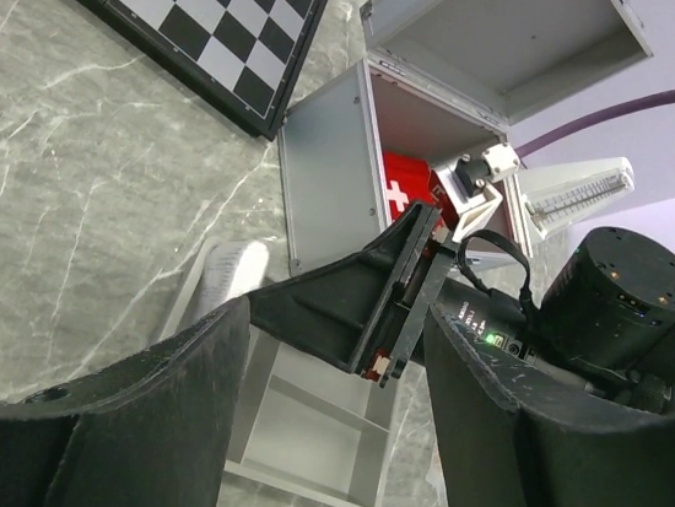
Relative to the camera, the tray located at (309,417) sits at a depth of 42cm.
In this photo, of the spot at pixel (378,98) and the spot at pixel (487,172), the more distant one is the spot at pixel (378,98).
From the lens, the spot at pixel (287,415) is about 40cm away.
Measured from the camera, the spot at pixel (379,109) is 45cm away.
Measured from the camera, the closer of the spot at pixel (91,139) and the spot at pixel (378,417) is the spot at pixel (91,139).
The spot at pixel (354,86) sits 39cm from the camera.
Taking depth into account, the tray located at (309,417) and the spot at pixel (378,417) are 7cm apart.
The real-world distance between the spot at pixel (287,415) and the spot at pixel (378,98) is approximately 29cm.
